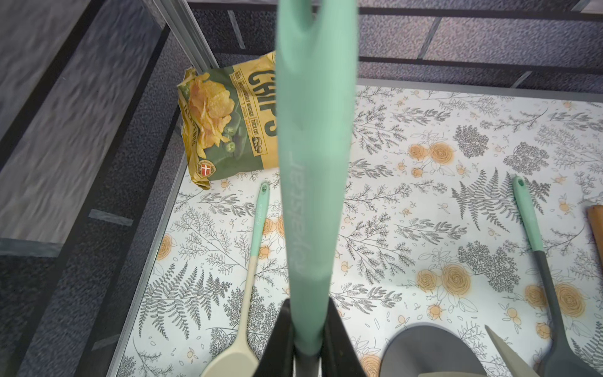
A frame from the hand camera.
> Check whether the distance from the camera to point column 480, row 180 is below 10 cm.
No.
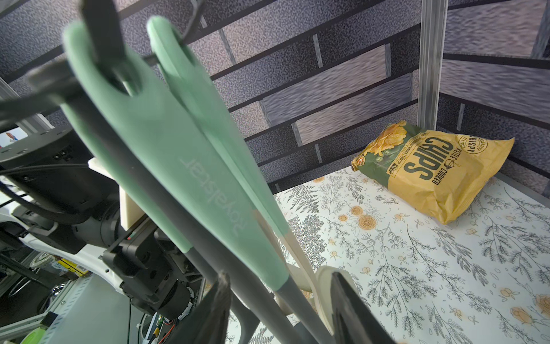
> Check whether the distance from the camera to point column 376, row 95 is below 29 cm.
No.
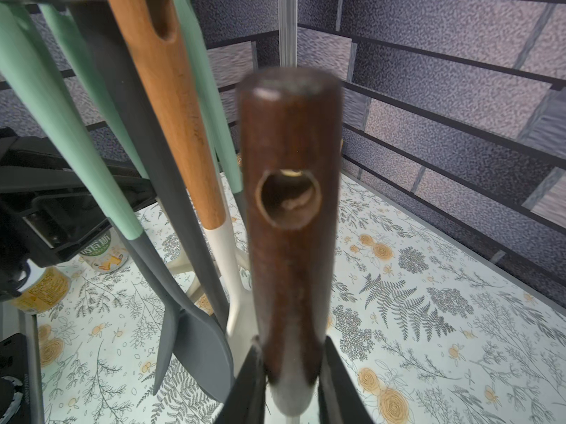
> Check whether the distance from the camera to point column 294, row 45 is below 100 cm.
Yes.
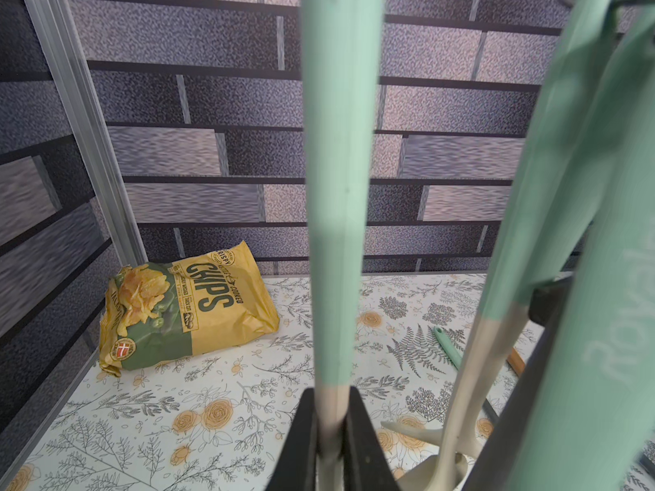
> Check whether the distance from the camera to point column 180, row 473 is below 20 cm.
No.
